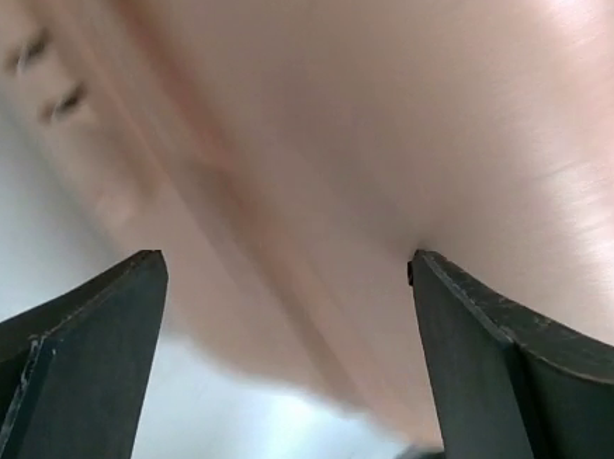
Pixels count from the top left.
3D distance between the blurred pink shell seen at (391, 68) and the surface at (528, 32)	3.0cm.
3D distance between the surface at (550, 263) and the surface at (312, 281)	6.7cm.
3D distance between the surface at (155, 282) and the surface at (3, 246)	11.3cm.
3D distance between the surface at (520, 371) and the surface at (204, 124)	10.2cm.
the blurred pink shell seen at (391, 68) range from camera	11.9cm.
